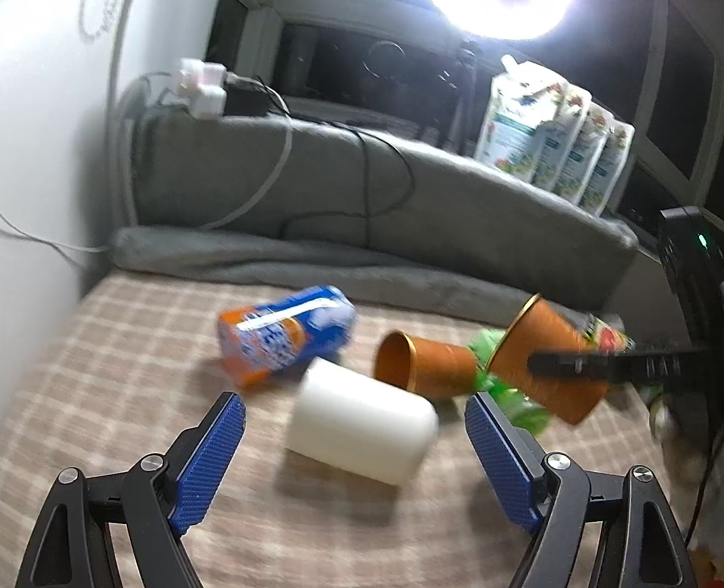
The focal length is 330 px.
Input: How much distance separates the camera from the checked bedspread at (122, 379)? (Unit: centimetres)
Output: approximately 23.1 centimetres
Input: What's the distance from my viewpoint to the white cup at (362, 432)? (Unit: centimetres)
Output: approximately 19.5 centimetres
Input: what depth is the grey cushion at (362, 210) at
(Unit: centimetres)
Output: approximately 39.9 centimetres
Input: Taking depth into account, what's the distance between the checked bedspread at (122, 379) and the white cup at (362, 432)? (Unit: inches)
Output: approximately 8.7 inches
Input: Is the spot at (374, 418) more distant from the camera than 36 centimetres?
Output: nope
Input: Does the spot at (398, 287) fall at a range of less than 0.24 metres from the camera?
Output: nope
